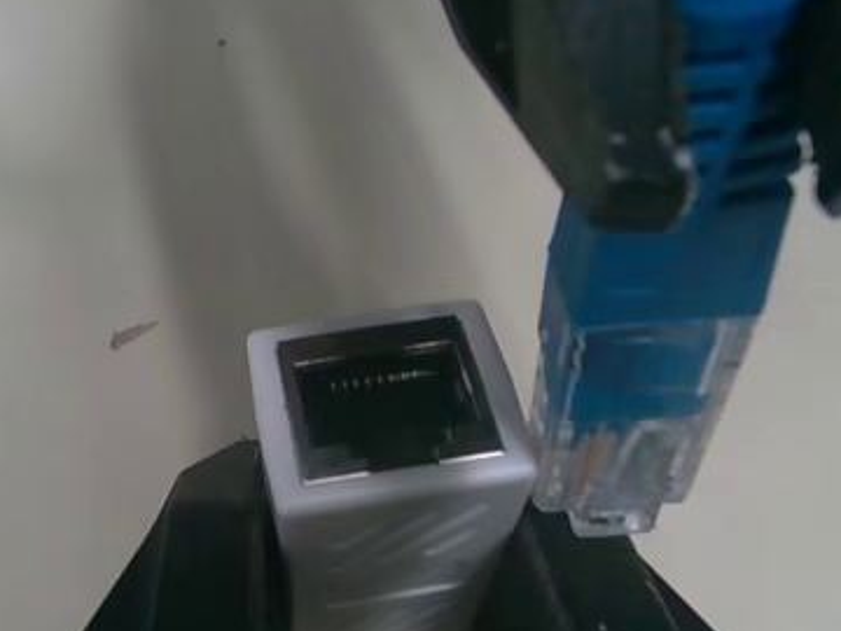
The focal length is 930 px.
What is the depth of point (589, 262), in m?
0.059
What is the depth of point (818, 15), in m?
0.051
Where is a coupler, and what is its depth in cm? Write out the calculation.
Location: (384, 477)
Endpoints: (268, 497), (534, 460)
Apparent size = √((534 − 268)² + (497 − 460)²) = 269 px
True size ≈ 2.1 cm
Depth = focal length × true size / apparent size = 930 × 2.1 / 269 = 7.3 cm
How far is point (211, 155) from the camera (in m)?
0.140
